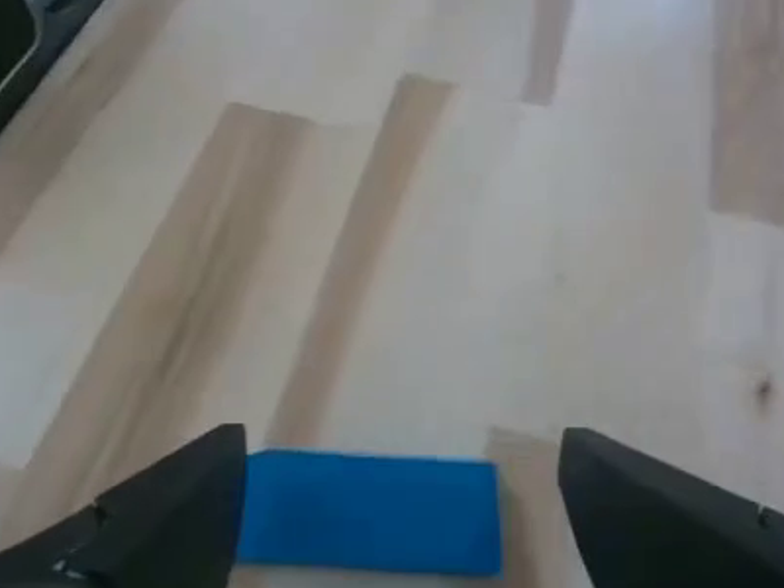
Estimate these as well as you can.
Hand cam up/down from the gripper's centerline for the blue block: down
